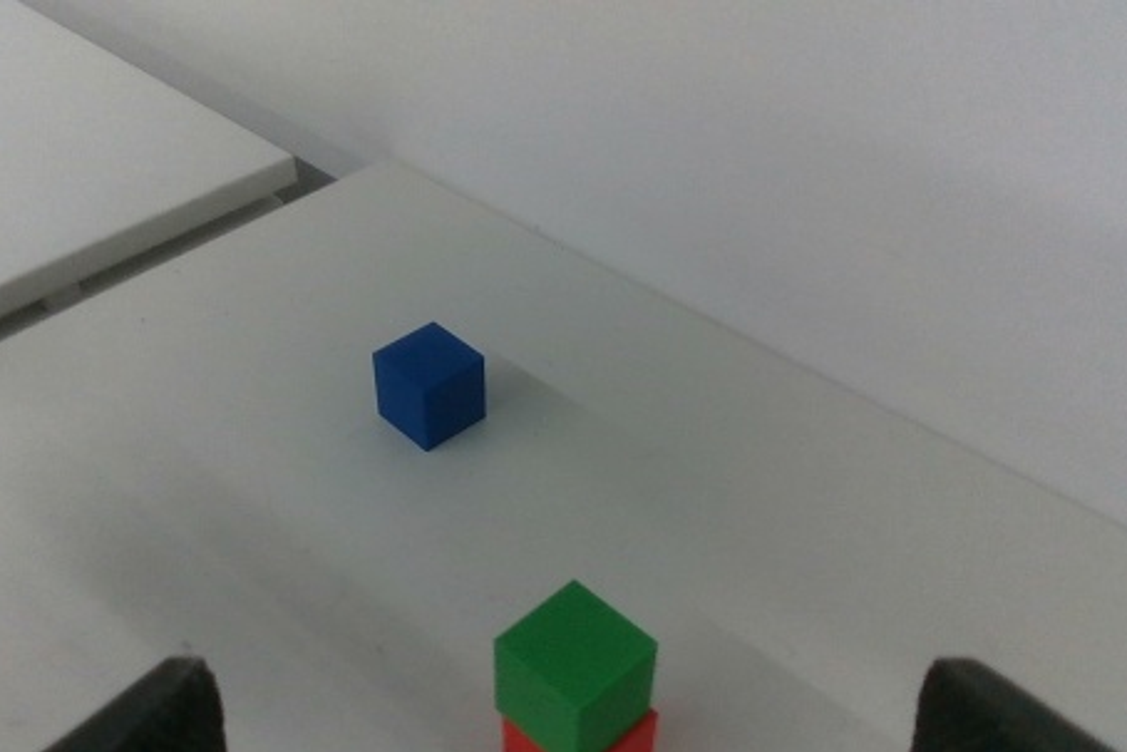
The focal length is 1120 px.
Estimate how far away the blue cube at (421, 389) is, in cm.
72.7
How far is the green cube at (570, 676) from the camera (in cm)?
47.9
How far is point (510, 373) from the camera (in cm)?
75.1
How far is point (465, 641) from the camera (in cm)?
58.9
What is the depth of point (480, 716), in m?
0.556
